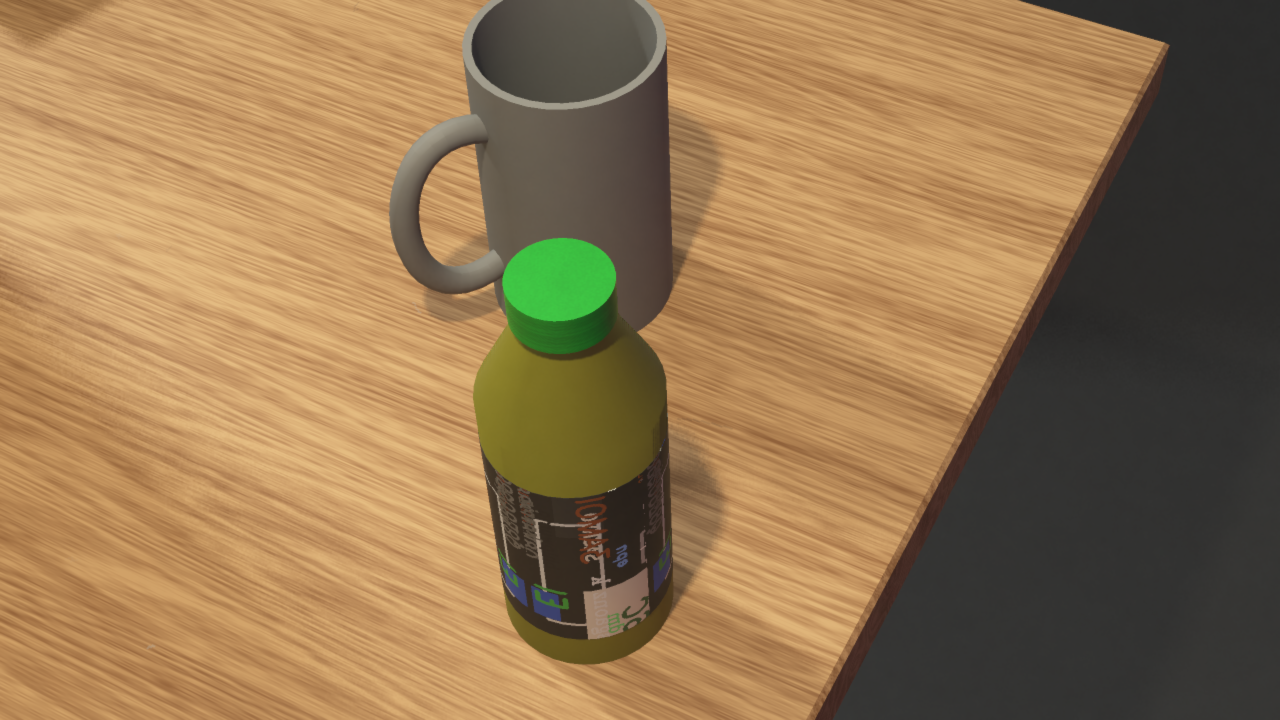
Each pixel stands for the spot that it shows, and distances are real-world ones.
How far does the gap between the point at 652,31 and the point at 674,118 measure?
5.30 inches

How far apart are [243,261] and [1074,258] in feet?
4.39

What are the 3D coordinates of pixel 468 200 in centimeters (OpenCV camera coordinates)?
(-6.7, -6.2, 71.8)

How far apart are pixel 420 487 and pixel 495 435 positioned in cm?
12.8

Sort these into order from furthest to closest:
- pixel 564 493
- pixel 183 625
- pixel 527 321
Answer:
pixel 183 625 > pixel 564 493 > pixel 527 321

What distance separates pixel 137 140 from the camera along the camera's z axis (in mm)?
747

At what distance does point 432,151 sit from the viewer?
0.60m

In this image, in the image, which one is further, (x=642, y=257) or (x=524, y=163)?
(x=642, y=257)

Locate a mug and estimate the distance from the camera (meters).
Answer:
(557, 147), 0.593 meters

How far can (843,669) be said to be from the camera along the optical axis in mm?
583

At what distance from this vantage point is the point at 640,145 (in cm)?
60.6

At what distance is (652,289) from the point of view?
2.172 feet

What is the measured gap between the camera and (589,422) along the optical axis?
498 mm

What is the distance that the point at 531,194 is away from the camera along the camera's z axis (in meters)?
0.61

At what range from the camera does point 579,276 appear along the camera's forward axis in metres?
0.49

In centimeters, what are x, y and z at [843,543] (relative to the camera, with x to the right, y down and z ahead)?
(6.7, 6.1, 60.8)

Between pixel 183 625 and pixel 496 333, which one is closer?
pixel 183 625

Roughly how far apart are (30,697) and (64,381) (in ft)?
0.43
